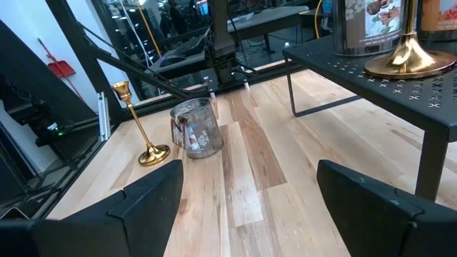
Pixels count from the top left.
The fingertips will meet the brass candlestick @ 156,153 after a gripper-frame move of 7 inches to the left, 6 inches down and 13 inches forward.
